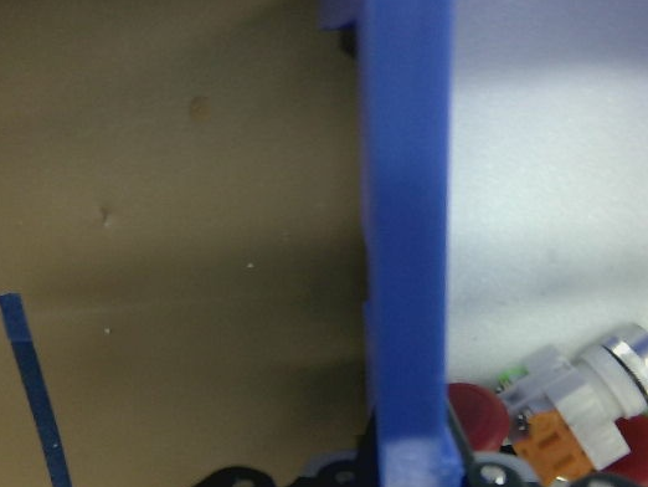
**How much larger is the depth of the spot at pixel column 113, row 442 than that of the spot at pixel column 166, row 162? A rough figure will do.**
38 mm

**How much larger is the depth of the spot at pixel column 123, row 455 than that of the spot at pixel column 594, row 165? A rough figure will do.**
45 mm

